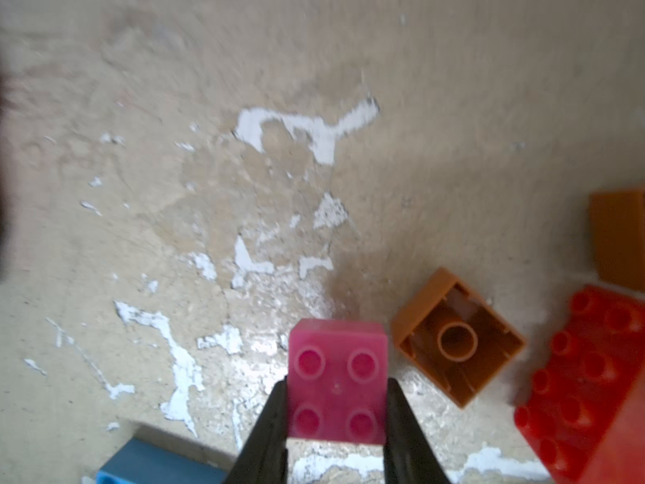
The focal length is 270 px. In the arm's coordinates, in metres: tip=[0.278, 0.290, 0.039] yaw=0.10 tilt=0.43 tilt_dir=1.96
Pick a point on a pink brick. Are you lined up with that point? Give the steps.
Pink brick: pixel (337, 355)
Spot straight below the gripper: (332, 396)
Offset right in the image ≈ 0.002 m
Offset up in the image ≈ 0.018 m
Image right, in the arm's axes = (cos(yaw), sin(yaw)) = (cos(0.10), sin(0.10)) = (0.995, 0.100)
Image up, in the arm's axes = (-sin(yaw), cos(yaw)) = (-0.100, 0.995)
Move = offset right × image right + offset up × image up = 0.002 × (0.995, 0.100) + 0.018 × (-0.100, 0.995) = (0.000, 0.018) m
Target = tip + move = (0.278, 0.290) + (0.000, 0.018) = (0.278, 0.308) m
Distance to move = √(0.000² + 0.018²) = 0.018 m
Lined up (within 0.02 m)? 0.018 < 0.02, so yes
